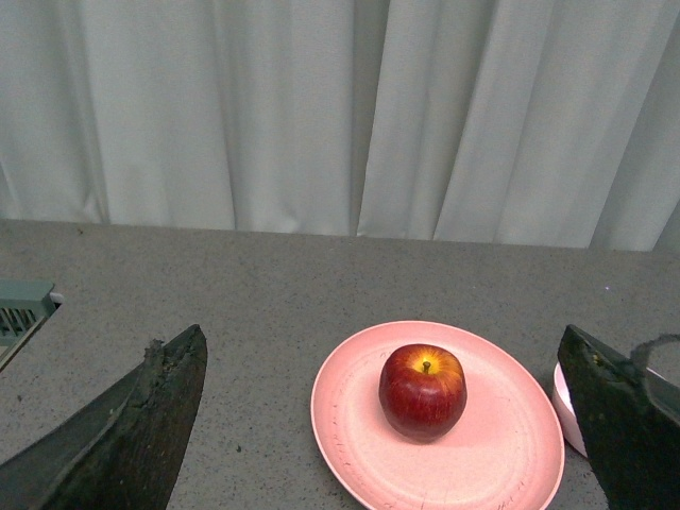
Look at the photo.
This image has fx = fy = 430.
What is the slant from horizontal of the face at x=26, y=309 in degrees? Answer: ~89 deg.
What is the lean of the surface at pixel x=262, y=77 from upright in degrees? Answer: ~0 deg.
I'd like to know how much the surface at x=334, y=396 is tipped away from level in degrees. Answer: ~27 deg.
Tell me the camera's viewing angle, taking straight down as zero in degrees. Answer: ~57 deg.
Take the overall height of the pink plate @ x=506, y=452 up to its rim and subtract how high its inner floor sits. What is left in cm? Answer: ~2.3 cm.
